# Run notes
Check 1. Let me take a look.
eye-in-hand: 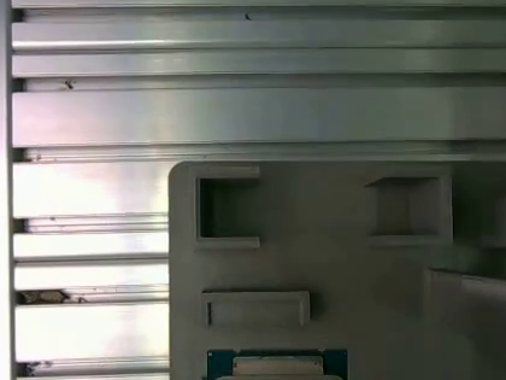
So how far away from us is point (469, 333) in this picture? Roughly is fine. That's 22 cm.
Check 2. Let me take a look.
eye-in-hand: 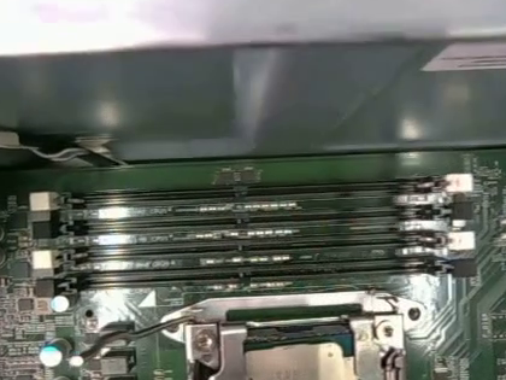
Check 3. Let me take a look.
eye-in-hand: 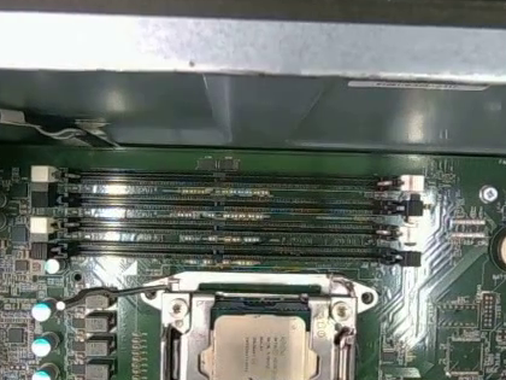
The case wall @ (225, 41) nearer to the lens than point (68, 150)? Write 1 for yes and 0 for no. 1
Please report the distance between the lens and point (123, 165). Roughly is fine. Close to 21 cm.
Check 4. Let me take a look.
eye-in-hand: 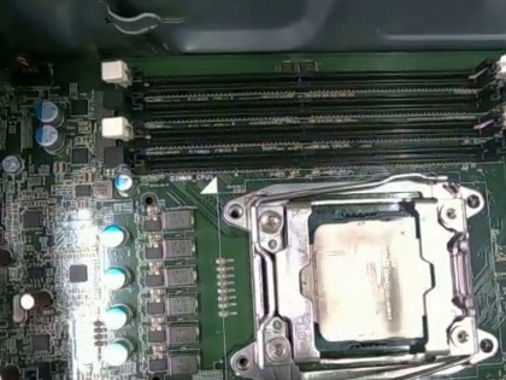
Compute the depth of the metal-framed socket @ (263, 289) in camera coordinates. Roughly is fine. It's about 18 cm away.
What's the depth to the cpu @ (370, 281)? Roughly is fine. I'd say 18 cm.
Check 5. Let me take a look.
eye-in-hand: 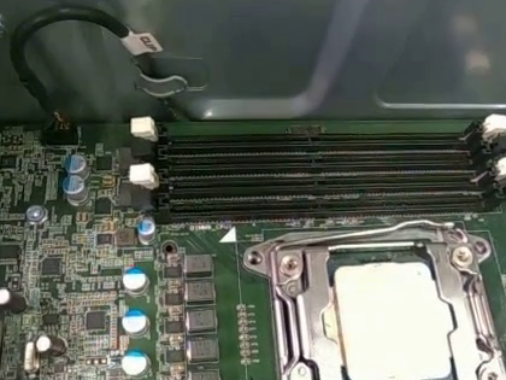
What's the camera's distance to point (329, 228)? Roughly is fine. That's 19 cm.
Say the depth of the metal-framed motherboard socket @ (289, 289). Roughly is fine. The camera is 18 cm from the metal-framed motherboard socket @ (289, 289).
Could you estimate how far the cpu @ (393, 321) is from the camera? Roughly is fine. Roughly 17 cm.
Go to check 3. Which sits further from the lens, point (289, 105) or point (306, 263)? Looks like point (306, 263).
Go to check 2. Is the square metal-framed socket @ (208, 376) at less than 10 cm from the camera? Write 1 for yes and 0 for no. 0
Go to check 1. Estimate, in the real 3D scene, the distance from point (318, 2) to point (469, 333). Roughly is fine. It's about 20 cm.
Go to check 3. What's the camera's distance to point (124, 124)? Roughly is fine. 17 cm from the camera.
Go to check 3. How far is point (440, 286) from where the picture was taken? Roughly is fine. About 21 cm.
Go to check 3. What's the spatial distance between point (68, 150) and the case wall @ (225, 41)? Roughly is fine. About 17 cm.
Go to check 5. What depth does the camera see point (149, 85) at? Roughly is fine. Close to 19 cm.
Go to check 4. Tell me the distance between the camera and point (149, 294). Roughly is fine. Estimated at 18 cm.
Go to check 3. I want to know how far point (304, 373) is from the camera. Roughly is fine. Approximately 20 cm.
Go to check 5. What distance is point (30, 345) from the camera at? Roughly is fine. 16 cm from the camera.
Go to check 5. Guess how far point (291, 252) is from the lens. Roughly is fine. About 18 cm from the camera.
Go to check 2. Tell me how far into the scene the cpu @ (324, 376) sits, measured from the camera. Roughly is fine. It's 18 cm away.
